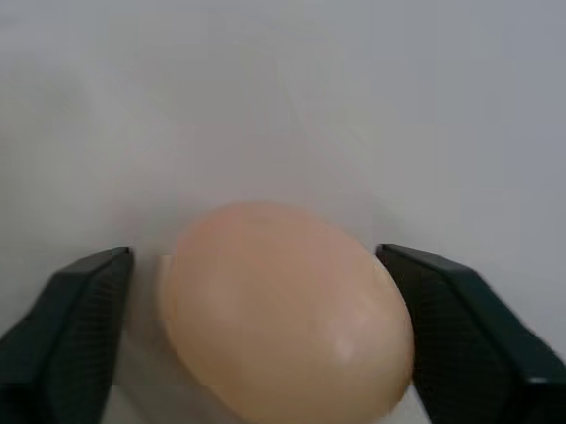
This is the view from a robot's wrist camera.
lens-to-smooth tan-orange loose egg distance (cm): 6.6
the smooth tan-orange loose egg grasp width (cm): 5.0
